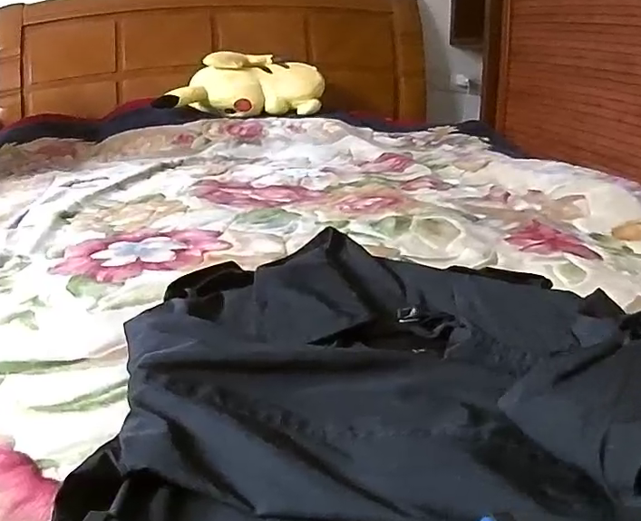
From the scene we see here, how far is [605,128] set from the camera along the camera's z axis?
3.849 ft

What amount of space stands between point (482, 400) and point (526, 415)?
4.2 cm

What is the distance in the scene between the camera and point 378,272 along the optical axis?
1.652 feet

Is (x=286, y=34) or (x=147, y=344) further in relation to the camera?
(x=286, y=34)

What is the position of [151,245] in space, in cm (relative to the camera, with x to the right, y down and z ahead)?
(-19.2, -2.2, 62.6)

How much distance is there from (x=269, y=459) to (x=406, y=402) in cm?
10.1

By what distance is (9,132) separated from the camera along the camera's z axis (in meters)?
1.366

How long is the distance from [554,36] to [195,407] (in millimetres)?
1410

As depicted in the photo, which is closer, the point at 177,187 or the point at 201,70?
the point at 177,187

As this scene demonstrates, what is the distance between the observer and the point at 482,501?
0.780ft

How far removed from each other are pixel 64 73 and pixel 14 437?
153.1cm

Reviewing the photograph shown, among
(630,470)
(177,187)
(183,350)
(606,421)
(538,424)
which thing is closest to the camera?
(630,470)

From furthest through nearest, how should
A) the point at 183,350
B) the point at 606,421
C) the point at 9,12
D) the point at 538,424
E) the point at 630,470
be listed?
the point at 9,12 > the point at 183,350 > the point at 538,424 > the point at 606,421 > the point at 630,470

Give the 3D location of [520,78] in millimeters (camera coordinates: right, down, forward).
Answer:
(558, -536, 1469)

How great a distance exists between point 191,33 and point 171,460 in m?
1.611

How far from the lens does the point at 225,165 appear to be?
3.781ft

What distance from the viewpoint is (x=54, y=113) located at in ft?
5.016

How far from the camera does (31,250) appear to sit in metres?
0.622

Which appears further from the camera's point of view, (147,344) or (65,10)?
(65,10)

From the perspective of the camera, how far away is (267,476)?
247 millimetres

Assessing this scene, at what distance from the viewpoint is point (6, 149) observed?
127.4 cm

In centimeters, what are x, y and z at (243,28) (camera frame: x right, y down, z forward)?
(-22.9, -73.4, 164.3)

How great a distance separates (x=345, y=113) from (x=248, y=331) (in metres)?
1.325
